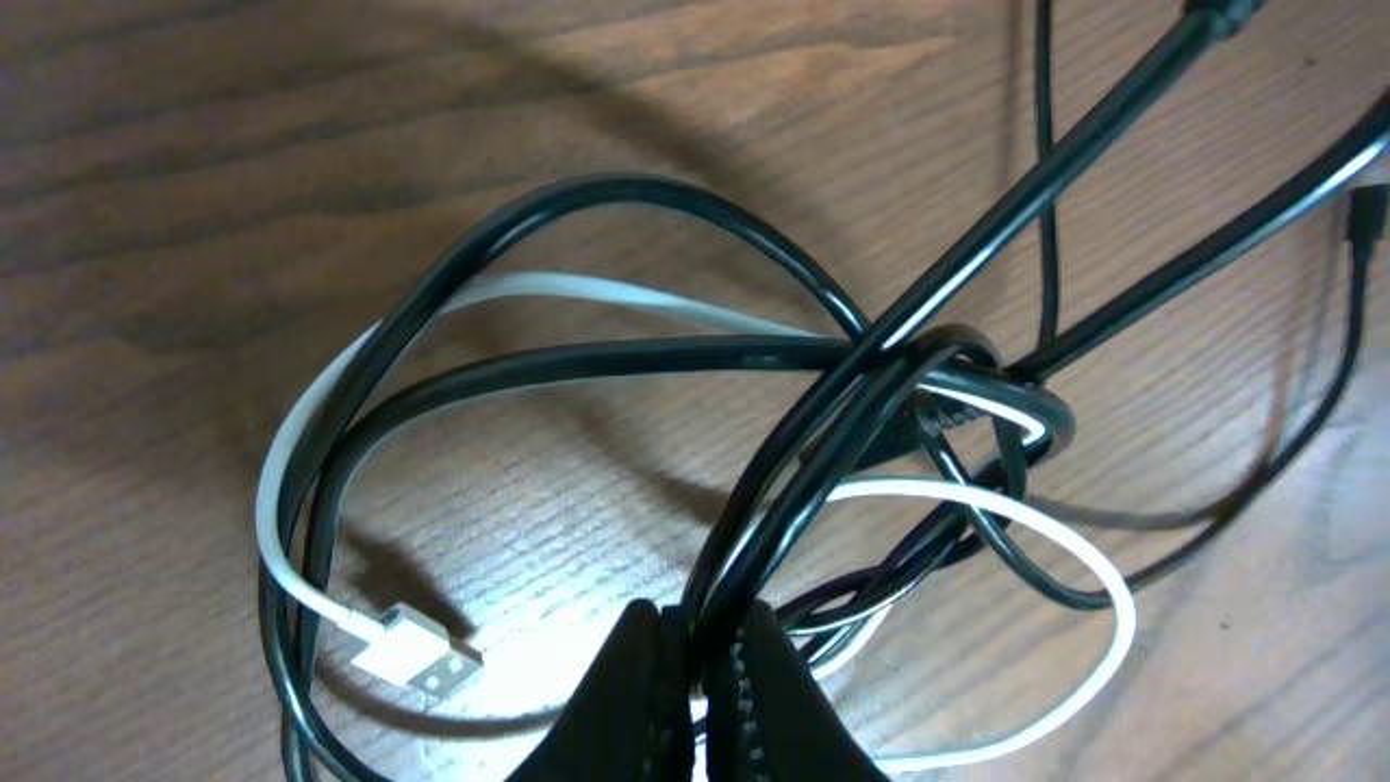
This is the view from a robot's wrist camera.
**Question:** To put the plug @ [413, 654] dead centre, is aiming the camera a bit more to the right the correct fix?
[A] yes
[B] no
**Answer:** B

**Question:** Which direction of camera yaw, left or right, would take the plug farther from the middle of the image?
[A] left
[B] right
**Answer:** B

**Question:** Starting from the middle of the photo, should the arm slide right or left to avoid the wood grain?
[A] left
[B] right
**Answer:** B

